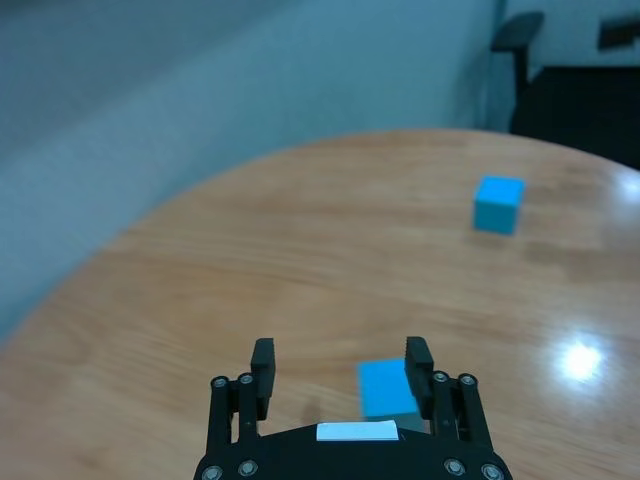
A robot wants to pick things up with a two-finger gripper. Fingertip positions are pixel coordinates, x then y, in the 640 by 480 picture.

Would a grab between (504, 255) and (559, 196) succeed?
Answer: No

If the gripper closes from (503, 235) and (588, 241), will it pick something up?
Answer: No

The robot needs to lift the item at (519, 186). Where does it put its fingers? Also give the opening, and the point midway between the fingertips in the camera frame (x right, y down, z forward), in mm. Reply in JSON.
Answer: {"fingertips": [[464, 208], [535, 218]], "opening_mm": 52, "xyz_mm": [142, -24, 304]}

